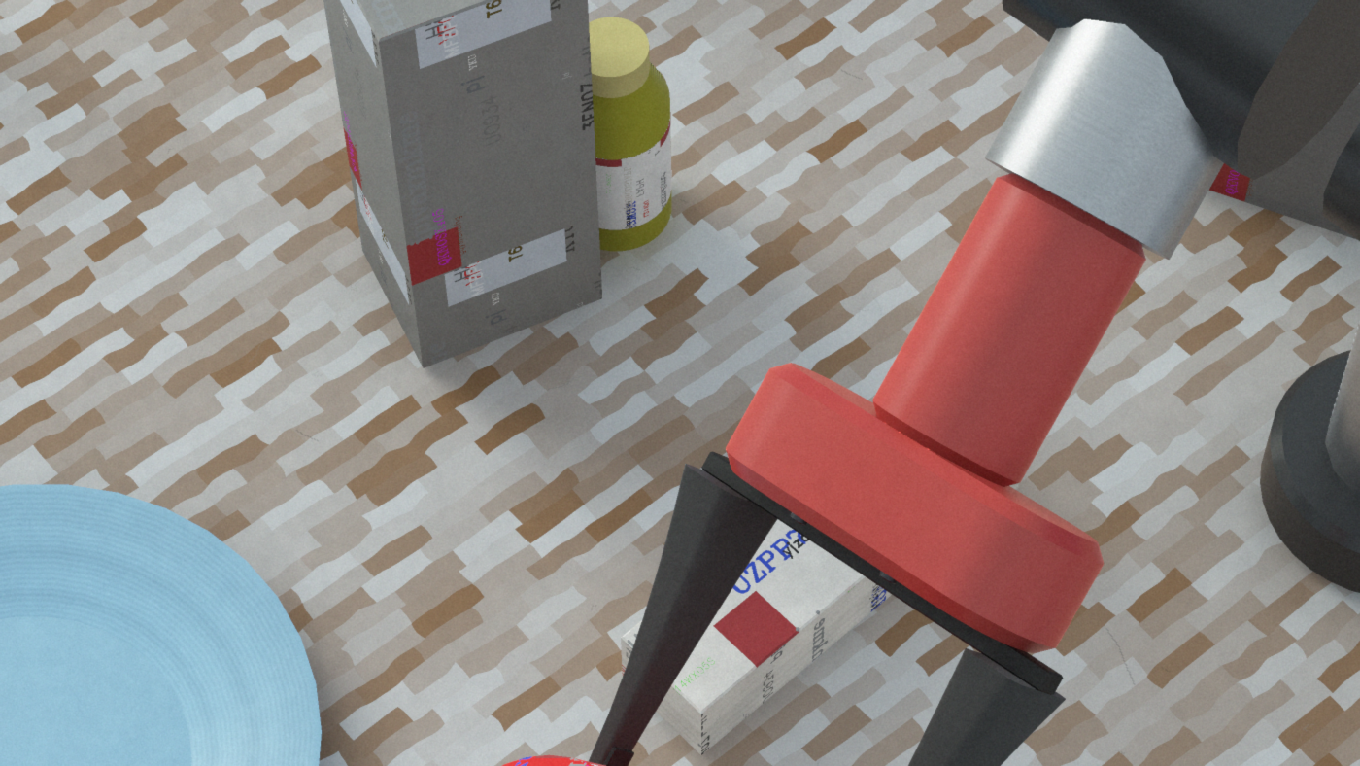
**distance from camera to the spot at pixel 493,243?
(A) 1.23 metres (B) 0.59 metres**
A

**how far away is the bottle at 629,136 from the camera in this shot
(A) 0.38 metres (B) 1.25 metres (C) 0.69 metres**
B

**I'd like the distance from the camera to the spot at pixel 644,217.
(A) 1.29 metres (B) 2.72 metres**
A

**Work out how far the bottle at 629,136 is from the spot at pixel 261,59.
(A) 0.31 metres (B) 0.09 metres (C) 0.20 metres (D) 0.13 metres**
C

